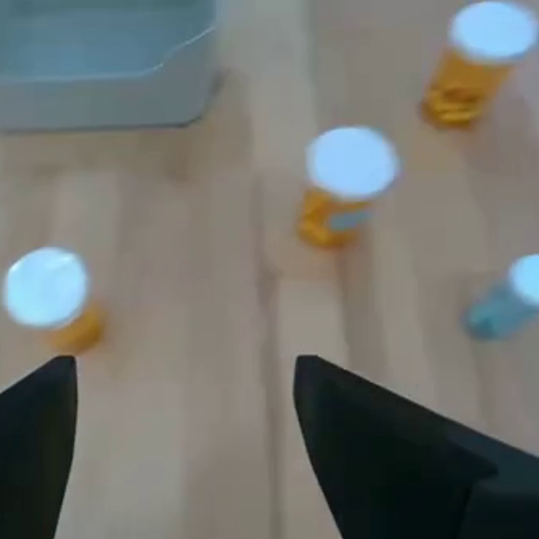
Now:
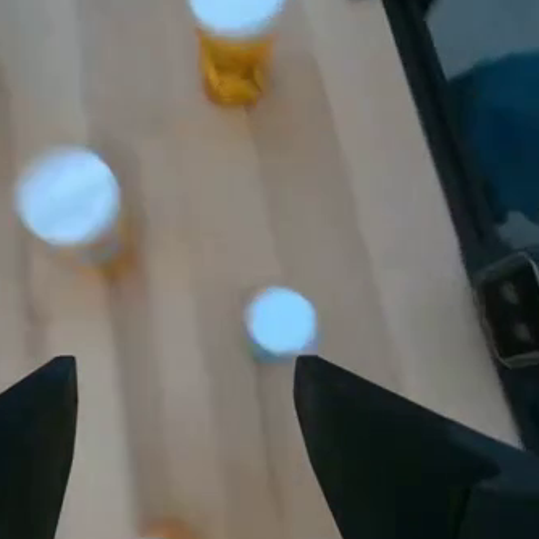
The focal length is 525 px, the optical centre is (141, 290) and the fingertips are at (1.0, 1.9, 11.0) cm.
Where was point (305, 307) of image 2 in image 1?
out of view
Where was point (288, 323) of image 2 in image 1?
out of view
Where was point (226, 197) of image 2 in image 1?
[444, 199]
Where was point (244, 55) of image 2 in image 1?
[479, 81]
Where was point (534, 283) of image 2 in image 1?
out of view
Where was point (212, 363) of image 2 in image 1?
[433, 333]
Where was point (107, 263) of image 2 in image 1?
[346, 234]
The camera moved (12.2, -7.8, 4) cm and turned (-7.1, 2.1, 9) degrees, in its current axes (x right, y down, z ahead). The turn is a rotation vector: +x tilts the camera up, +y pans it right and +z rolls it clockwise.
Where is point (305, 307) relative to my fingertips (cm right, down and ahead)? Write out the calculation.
Same point in image 1: out of view, so can't triangulate
Depth ~ 21.0 cm
Right of the camera = (x - centre x) * depth / focal length = (305 - 141) * 21.0 / 525 = 6.6 cm
Down from the camera = (y - centre y) * depth / focal length = (307 - 290) * 21.0 / 525 = 0.7 cm
From the fingertips = (right, down, depth) - fingertips = (6.6, 0.7, 21.0) - (1.0, 1.9, 11.0) = (5.6, -1.2, 10.0) cm
If I closed now, would that point be between the fingertips? no
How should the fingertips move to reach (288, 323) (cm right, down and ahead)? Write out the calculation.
Same point in image 1: out of view, so can't triangulate
Depth ~ 20.9 cm
Right of the camera = (x - centre x) * depth / focal length = (288 - 141) * 20.9 / 525 = 5.9 cm
Down from the camera = (y - centre y) * depth / focal length = (323 - 290) * 20.9 / 525 = 1.3 cm
From the fingertips = (right, down, depth) - fingertips = (5.9, 1.3, 20.9) - (1.0, 1.9, 11.0) = (4.9, -0.6, 9.9) cm
If I closed now, would that point be between the fingertips? no
